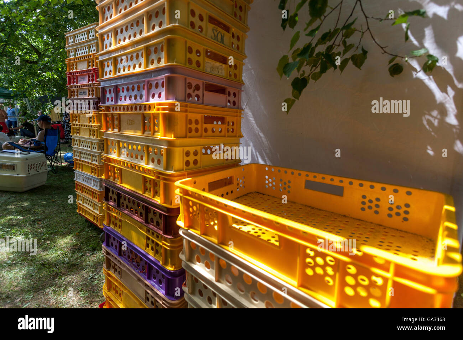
How far away does the purple plastic crate @ <145, 265> sit from the point where this was shot in millimetres?
1170mm
